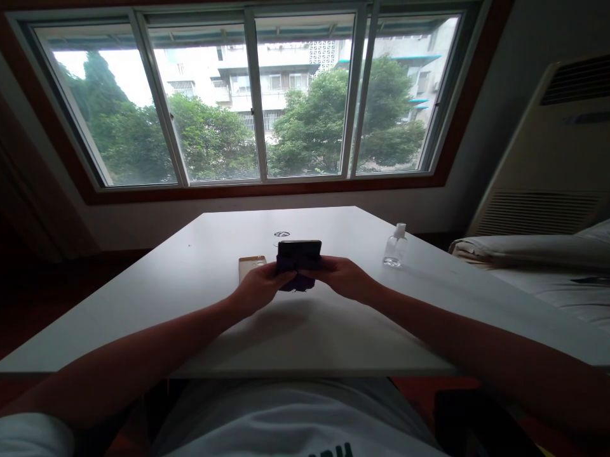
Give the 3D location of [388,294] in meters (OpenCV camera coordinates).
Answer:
(0.124, 0.135, 0.336)

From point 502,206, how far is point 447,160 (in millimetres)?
692

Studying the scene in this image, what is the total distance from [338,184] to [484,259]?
1.163m

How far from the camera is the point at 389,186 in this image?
207.4 cm

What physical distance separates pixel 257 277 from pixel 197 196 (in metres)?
1.756

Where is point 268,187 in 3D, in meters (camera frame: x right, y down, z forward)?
(-0.333, -0.496, 1.765)

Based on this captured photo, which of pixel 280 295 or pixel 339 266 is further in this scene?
pixel 280 295

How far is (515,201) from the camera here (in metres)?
2.079

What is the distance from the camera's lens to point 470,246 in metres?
1.381

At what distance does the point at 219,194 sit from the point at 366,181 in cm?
135.3

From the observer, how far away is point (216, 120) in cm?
677.9

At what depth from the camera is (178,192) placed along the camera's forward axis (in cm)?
164.3

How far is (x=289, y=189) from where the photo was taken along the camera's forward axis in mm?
1807

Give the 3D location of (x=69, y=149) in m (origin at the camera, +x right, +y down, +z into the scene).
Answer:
(-1.879, -0.843, 1.252)

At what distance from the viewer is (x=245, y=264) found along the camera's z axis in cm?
53.9

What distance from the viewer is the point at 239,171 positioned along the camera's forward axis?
22.407ft

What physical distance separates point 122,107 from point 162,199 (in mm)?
5635

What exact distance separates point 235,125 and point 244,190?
7654mm

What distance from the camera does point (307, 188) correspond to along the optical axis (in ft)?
6.001
